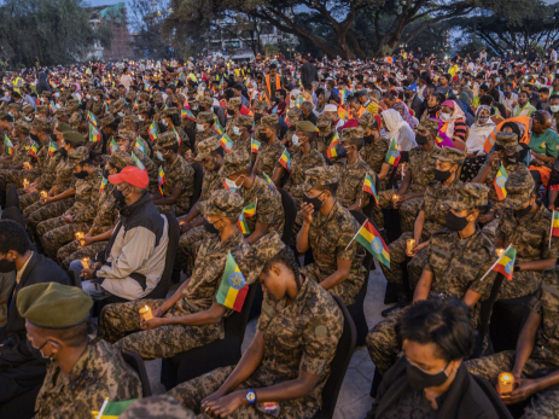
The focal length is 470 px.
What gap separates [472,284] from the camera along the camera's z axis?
341cm

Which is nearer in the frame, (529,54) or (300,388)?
(300,388)

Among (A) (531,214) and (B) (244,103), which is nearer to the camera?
(A) (531,214)

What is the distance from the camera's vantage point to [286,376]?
2785mm

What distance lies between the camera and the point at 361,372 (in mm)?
3934

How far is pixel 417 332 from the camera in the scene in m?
1.96

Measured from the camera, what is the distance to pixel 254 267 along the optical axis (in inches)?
134

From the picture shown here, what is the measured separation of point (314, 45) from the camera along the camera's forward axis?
144 feet

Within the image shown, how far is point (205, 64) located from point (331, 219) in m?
37.4

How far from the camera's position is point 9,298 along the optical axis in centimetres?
377

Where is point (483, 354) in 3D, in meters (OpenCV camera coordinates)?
(1.65, 1.17, 3.71)

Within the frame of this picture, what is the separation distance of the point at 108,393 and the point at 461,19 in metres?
50.8

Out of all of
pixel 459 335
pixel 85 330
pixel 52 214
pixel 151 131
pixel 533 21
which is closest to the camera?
pixel 459 335

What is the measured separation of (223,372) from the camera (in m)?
3.04

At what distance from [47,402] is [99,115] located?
12.2m

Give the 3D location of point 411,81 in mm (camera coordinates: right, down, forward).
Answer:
(4544, -4406, 16208)

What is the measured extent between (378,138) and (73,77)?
84.0 ft

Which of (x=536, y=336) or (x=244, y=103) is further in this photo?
(x=244, y=103)

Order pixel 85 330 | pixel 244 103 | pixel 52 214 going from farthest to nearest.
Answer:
pixel 244 103
pixel 52 214
pixel 85 330

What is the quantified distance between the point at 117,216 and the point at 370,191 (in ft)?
9.48

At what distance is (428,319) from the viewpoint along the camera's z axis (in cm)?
195

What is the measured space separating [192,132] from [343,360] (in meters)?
8.13

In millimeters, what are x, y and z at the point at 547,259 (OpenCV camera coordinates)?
(2233, 412, 3810)
